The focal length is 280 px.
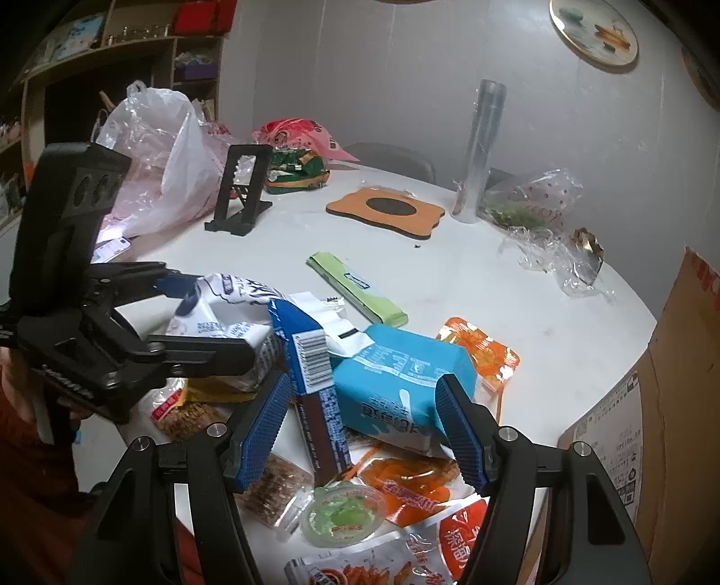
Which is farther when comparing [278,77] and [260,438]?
[278,77]

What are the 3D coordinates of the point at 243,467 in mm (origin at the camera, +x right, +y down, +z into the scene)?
(-32, 45, 63)

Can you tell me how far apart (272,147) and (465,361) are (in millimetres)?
384

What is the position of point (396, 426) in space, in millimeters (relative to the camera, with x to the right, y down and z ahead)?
(20, 65, 139)

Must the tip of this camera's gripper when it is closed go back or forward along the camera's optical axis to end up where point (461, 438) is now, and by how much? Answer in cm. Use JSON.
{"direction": "back", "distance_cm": 4.7}

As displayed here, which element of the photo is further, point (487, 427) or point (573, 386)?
point (573, 386)

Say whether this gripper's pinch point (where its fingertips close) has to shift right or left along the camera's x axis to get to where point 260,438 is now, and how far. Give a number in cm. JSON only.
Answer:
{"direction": "left", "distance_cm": 3.3}

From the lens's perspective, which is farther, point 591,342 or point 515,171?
point 515,171

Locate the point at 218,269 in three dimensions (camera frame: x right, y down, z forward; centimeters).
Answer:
(-16.5, -4.4, 29.5)

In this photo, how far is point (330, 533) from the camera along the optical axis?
10.6cm

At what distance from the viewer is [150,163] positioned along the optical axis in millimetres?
282

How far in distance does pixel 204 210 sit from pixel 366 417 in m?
0.42

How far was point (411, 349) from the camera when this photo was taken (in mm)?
167

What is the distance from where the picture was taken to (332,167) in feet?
2.43

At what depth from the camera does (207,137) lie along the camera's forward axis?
15.83 inches

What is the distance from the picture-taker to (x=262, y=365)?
0.482 ft

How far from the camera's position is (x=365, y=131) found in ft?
3.59

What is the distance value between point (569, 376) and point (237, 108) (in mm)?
1786

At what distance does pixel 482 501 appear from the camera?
4.85 inches

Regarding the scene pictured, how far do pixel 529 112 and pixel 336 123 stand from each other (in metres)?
0.88

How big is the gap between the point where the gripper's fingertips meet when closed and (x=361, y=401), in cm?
2.0

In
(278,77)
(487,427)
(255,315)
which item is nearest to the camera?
(487,427)

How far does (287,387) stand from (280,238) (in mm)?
291

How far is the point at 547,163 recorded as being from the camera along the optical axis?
2.581 ft

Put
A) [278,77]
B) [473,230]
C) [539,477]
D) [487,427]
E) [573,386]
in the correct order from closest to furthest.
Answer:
[539,477] → [487,427] → [573,386] → [473,230] → [278,77]

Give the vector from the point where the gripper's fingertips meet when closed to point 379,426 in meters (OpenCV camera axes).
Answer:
(0.011, 0.032, 0.017)

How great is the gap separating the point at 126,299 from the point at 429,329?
10.07 inches
